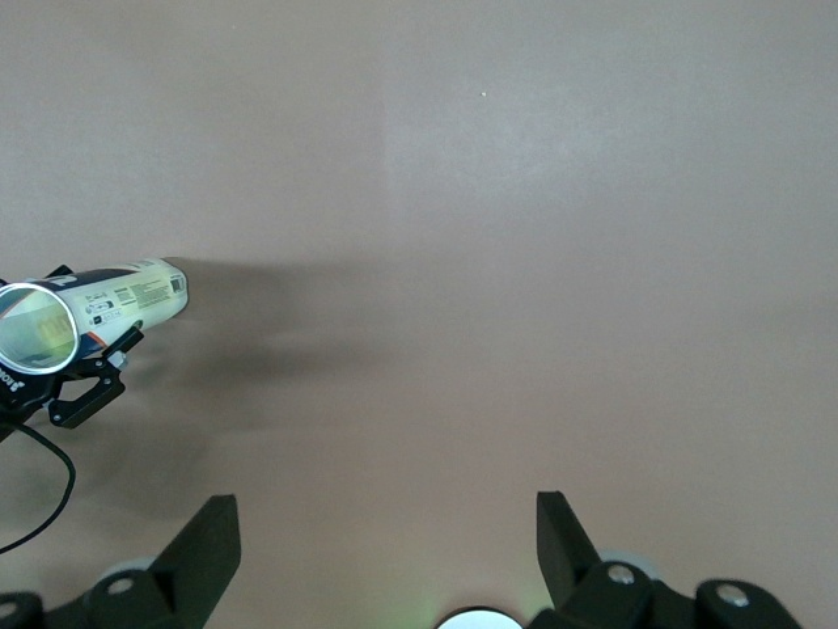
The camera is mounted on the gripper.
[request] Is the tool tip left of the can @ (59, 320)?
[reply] No.
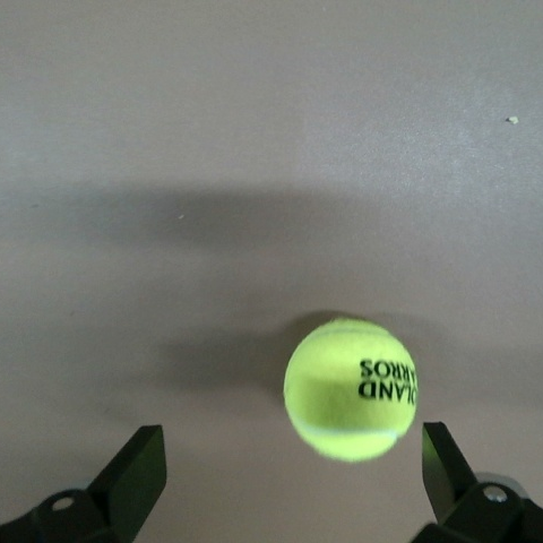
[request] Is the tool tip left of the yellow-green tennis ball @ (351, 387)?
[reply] Yes.
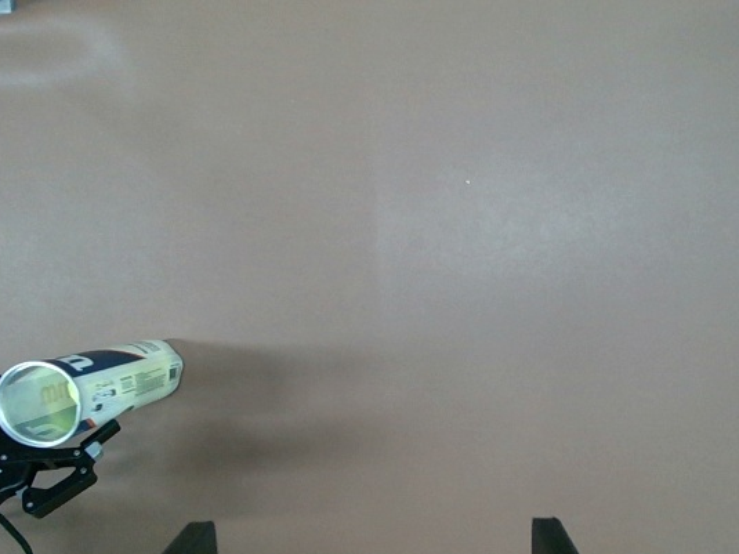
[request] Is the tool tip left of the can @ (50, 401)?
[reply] No.
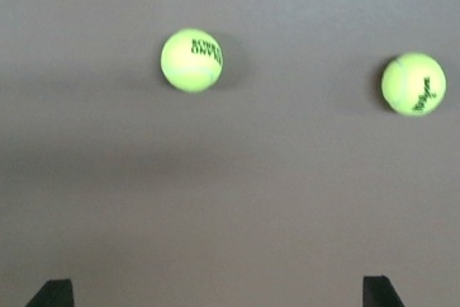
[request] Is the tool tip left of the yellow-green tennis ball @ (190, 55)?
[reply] No.
